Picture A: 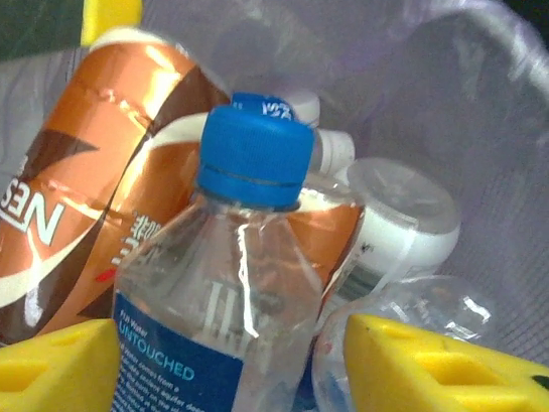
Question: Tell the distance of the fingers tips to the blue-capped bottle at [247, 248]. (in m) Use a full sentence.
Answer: The straight-line distance between the gripper tips and the blue-capped bottle at [247, 248] is 0.02 meters.

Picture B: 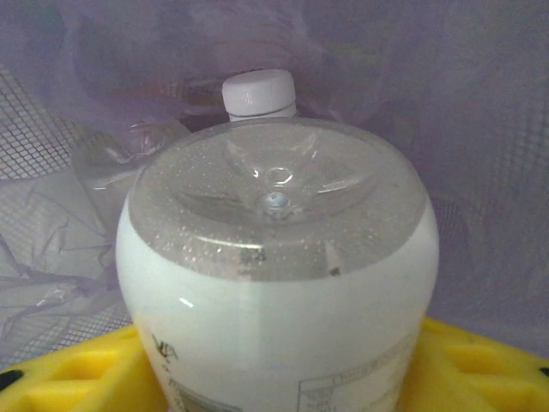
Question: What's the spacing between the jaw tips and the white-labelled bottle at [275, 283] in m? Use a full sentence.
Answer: Measured from the fingertips, the white-labelled bottle at [275, 283] is 0.05 meters away.

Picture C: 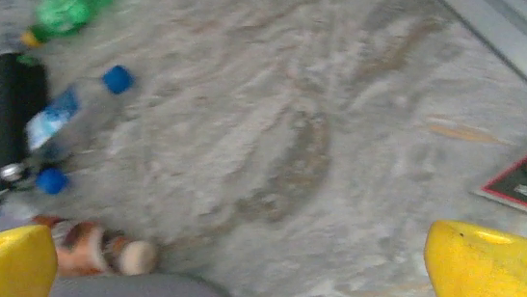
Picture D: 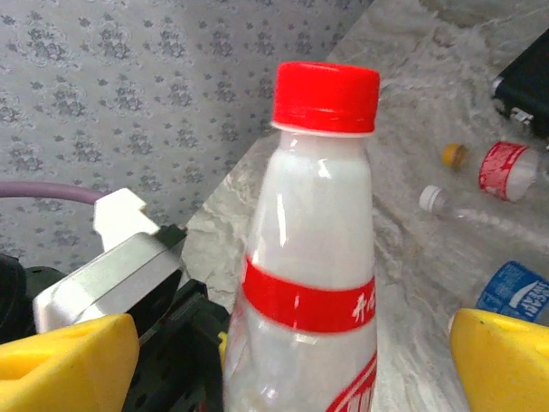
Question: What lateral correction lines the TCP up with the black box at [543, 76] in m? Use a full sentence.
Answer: The side offset from the fingertips to the black box at [543, 76] works out to 0.28 meters to the right.

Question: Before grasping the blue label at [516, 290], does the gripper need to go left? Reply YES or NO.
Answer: NO

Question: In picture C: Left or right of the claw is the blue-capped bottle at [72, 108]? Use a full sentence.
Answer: In the photo, the blue-capped bottle at [72, 108] is found to the left of the gripper.

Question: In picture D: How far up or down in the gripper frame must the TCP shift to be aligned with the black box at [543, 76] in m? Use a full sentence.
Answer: Relative to where the jaws point in the wrist view, the black box at [543, 76] is 0.03 meters up.

